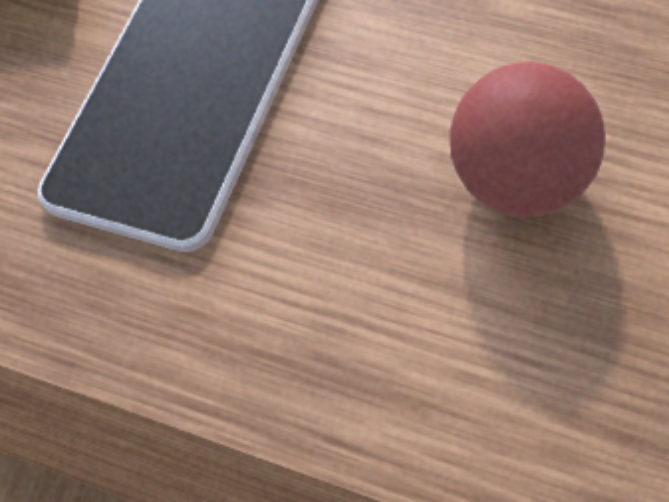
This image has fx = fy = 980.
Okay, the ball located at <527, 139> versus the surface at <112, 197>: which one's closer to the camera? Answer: ball located at <527, 139>
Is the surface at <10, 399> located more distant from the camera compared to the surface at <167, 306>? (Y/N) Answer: Y
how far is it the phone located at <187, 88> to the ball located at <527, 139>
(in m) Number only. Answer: 0.15
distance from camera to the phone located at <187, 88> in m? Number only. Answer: 0.41
